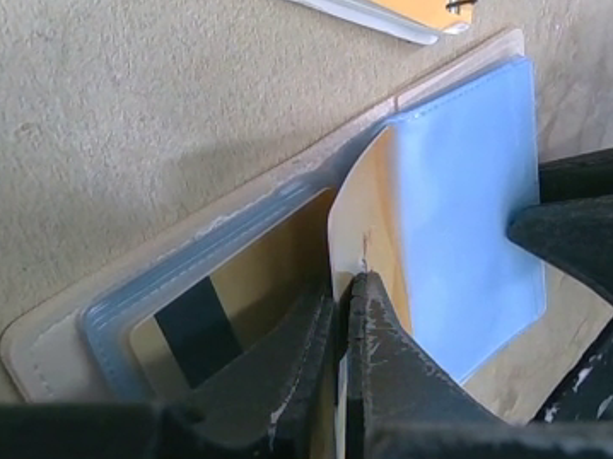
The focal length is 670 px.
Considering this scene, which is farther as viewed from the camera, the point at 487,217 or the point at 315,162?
the point at 487,217

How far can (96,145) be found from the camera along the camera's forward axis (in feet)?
0.39

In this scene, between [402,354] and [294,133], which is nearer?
[402,354]

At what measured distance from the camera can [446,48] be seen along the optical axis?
0.17 metres

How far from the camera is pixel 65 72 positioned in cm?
11.3

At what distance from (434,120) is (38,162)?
0.323 feet

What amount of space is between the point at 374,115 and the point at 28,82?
8.1 centimetres

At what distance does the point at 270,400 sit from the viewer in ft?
0.27

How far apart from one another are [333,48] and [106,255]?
0.216 feet

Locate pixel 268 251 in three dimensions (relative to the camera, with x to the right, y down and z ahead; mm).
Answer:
(-8, 5, 147)

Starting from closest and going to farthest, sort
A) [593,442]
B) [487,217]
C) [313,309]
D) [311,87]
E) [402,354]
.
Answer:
[593,442] < [402,354] < [313,309] < [311,87] < [487,217]

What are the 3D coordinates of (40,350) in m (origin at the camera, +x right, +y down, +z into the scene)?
(-0.046, 0.021, 0.124)

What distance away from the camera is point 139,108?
12.3 centimetres

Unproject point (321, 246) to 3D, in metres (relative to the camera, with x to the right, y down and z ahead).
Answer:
(0.004, 0.004, 0.158)

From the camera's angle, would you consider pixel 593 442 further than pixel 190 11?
No

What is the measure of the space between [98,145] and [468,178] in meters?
0.10

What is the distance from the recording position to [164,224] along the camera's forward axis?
0.437ft

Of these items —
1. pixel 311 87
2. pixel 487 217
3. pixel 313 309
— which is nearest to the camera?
pixel 313 309

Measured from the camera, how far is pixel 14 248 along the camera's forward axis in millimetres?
116

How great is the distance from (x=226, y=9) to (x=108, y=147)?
0.04 m

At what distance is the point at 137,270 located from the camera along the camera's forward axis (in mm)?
132

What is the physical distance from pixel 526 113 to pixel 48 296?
14.0 centimetres

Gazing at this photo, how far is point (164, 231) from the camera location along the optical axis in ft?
0.44
